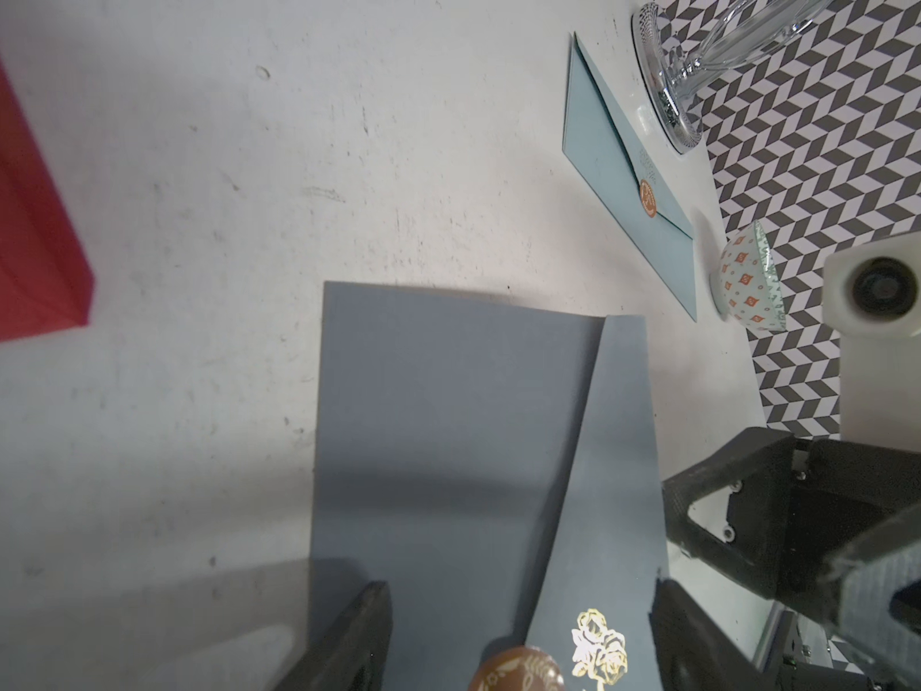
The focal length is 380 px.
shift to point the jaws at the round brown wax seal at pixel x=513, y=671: Right by 2mm, down by 23mm
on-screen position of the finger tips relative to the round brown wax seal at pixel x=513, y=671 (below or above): Above
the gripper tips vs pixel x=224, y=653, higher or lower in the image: Higher
